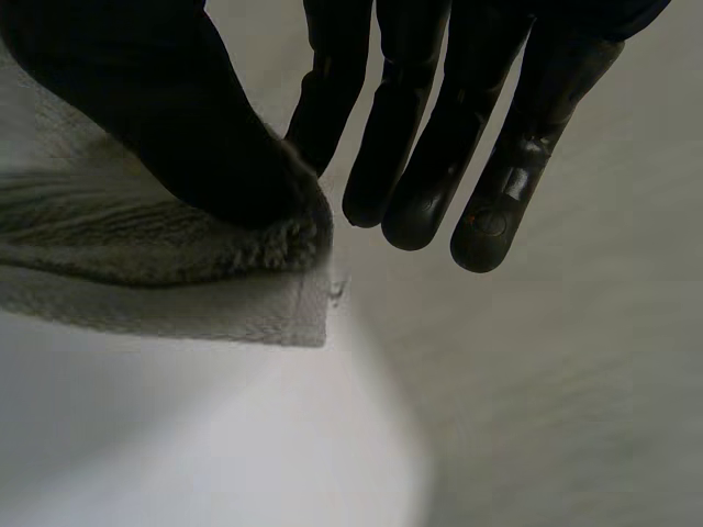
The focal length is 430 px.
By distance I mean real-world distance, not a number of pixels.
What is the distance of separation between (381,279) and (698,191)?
1.264 feet

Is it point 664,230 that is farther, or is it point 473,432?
point 473,432

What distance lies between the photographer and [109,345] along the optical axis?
310 millimetres

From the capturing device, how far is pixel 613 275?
52.3 centimetres

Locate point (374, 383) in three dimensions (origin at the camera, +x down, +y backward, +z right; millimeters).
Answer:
(182, -636, 39)

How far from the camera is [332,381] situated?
22.58 inches

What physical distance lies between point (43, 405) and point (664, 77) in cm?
64.9

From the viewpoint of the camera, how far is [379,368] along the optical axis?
0.63 metres

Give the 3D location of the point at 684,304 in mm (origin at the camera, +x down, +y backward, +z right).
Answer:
(53, -504, 397)

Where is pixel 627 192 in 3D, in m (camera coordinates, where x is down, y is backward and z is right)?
(-0.079, -0.506, 0.330)

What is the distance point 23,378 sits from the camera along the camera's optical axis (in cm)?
25.1

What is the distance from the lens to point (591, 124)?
508 mm

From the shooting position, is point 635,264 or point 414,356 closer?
point 635,264

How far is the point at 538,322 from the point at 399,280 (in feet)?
0.62

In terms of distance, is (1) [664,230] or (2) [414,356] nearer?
(1) [664,230]

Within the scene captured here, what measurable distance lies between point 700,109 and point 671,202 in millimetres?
104

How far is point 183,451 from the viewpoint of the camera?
1.053 ft

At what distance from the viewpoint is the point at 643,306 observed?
0.52m

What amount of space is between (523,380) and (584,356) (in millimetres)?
82

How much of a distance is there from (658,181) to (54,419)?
61.4 cm

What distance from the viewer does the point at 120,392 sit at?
0.30m
